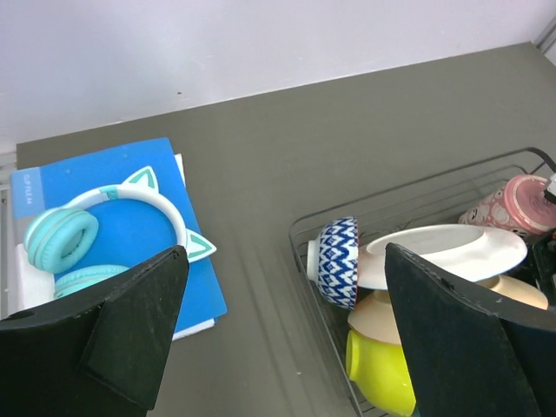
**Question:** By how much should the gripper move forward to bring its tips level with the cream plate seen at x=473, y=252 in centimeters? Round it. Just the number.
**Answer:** 10

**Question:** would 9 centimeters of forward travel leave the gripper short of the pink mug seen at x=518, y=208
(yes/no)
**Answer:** Yes.

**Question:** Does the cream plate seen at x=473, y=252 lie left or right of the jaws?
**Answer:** right

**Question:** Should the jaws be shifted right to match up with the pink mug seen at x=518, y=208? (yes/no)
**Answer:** Yes.

